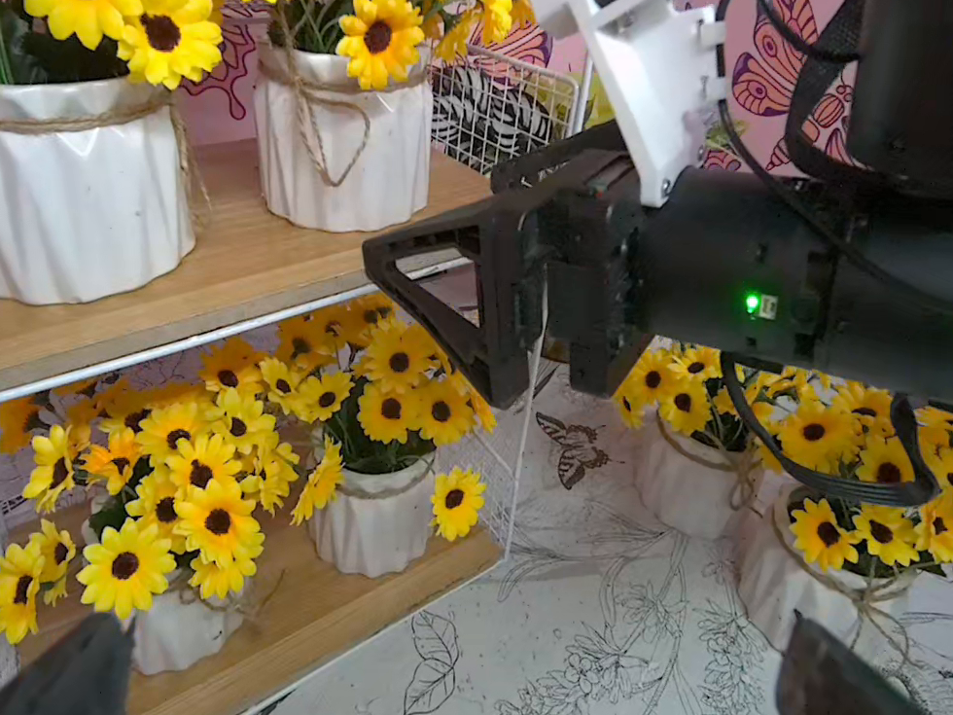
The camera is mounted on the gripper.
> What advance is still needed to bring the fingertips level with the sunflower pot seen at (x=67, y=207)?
Still 16.4 cm.
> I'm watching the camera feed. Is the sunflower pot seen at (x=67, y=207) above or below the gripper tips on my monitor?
The sunflower pot seen at (x=67, y=207) appears above the gripper tips in the photo.
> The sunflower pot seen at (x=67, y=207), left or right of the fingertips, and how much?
It's 14.2 cm to the left.
